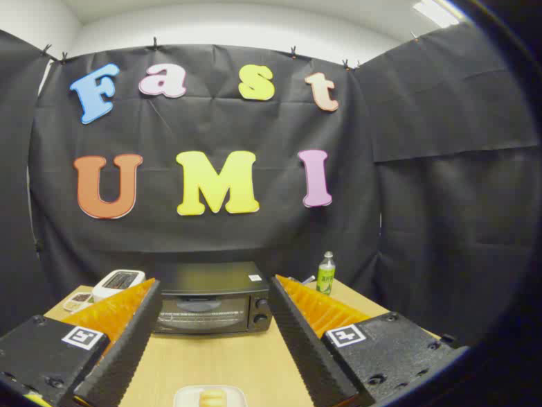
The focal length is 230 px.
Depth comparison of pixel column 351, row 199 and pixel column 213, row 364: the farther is pixel column 351, row 199.
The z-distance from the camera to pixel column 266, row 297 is 20 inches.
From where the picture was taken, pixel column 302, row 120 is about 43 inches away.
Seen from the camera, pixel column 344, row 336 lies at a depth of 3 inches.
